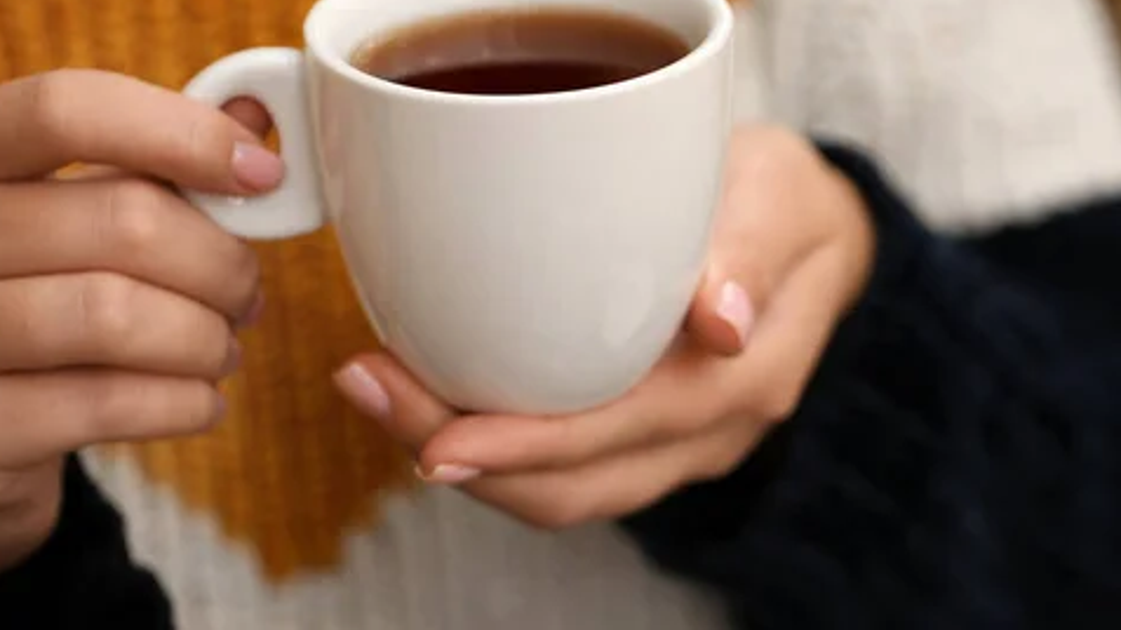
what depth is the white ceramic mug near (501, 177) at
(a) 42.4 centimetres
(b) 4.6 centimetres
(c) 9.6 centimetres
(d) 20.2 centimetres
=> (a) 42.4 centimetres
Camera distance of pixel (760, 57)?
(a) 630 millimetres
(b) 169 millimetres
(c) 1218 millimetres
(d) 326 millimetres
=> (a) 630 millimetres
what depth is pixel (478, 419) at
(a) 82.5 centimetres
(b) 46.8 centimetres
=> (b) 46.8 centimetres
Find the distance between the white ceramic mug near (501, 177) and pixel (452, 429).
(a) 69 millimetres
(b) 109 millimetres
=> (a) 69 millimetres
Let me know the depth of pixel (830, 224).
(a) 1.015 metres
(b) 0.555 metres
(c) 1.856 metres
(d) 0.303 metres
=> (b) 0.555 metres
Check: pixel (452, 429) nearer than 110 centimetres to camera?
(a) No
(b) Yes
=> (b) Yes
